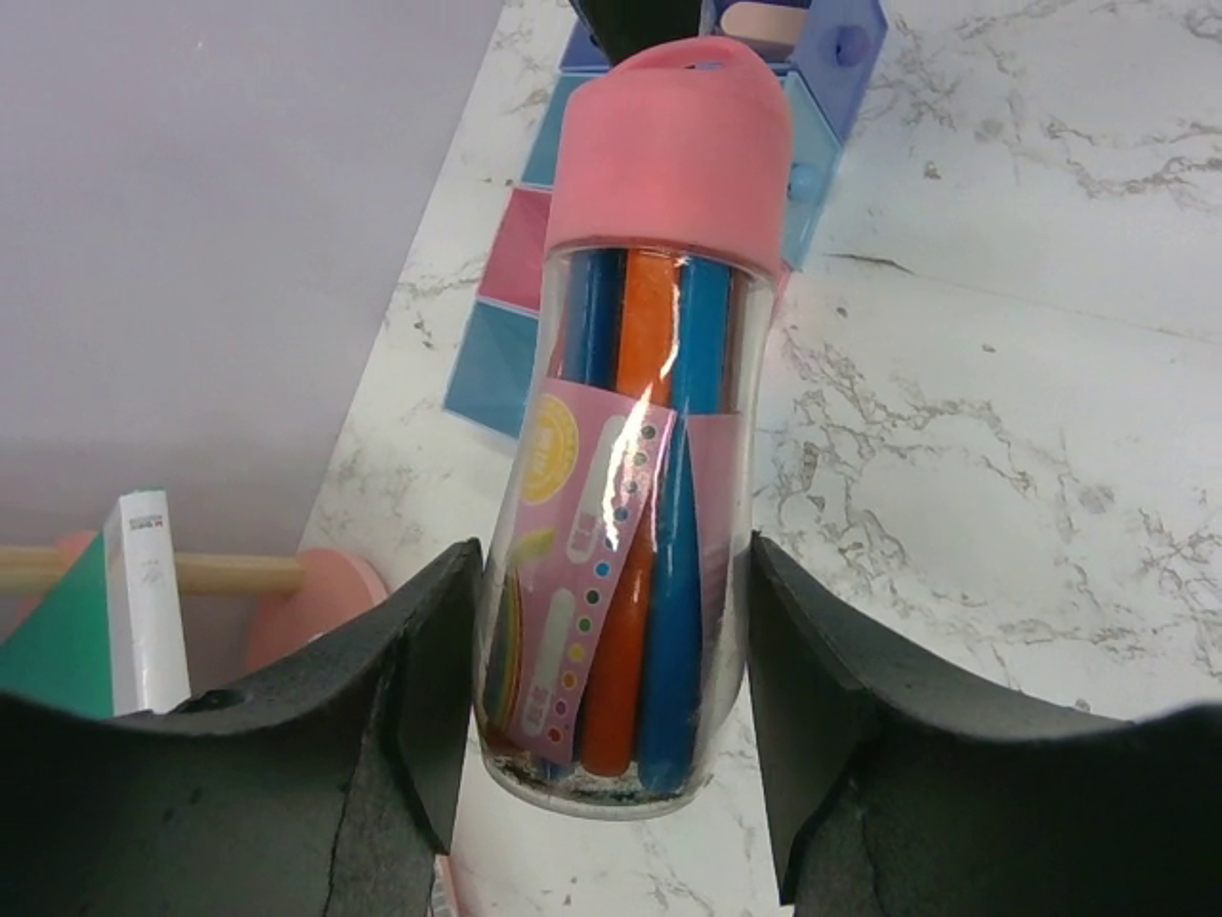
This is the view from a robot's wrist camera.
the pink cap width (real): 0.039m
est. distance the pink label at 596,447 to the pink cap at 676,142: 0.050m
